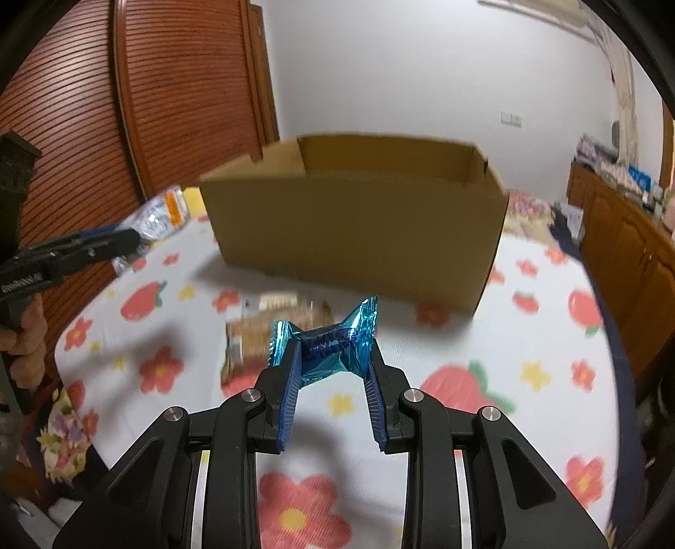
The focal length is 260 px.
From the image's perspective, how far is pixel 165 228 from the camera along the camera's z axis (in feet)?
0.495

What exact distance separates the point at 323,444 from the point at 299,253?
0.583 feet

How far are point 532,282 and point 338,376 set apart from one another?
25.4 centimetres

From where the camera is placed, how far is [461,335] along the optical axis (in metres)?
0.207

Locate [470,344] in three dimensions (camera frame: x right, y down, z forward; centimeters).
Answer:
(12.2, 5.6, 19.8)

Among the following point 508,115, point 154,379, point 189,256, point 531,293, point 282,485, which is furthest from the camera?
point 508,115

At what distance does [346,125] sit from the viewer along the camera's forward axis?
187.0 cm

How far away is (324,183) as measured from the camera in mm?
195

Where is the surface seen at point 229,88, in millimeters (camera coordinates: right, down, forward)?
(-451, -858, 865)

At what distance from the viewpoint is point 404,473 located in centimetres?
12.6

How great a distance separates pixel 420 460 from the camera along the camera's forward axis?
4.9 centimetres

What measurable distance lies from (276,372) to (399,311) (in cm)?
17.1

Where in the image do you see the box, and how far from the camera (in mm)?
(358, 220), 207 mm

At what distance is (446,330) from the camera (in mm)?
214

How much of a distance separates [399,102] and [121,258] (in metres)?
2.082

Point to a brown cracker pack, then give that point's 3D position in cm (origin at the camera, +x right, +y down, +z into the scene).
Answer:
(253, 338), at (-6.3, 4.7, 20.2)

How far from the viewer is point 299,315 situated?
0.718ft

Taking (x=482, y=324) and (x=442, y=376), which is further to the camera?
(x=482, y=324)

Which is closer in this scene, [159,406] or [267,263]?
[159,406]

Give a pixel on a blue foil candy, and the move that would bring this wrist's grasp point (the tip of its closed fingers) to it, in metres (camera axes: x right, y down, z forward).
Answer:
(329, 338), offset (-0.002, -0.011, -0.018)
